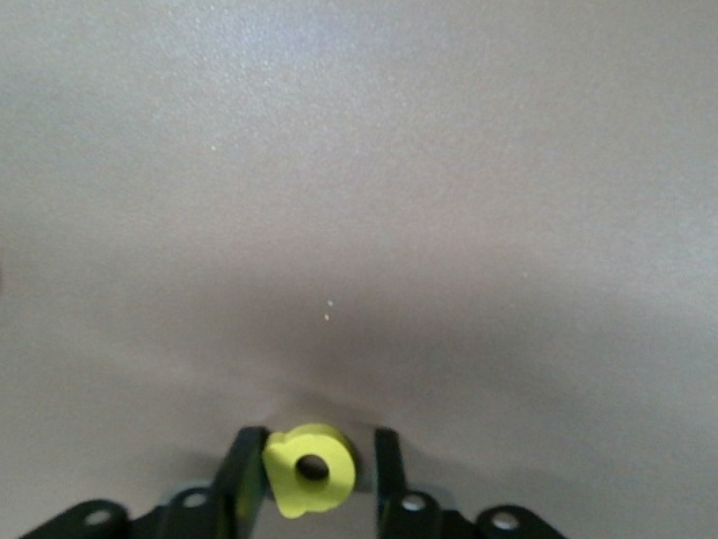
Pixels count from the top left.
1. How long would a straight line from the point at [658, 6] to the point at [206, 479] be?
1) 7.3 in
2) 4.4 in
1)
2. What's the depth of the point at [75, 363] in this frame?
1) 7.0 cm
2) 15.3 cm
2)
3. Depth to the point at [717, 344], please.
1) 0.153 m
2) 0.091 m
1)
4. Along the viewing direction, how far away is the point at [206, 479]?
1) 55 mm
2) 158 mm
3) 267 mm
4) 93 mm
2)
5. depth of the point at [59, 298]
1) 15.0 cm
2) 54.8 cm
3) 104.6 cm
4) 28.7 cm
1)
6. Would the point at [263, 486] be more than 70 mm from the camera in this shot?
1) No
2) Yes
2)
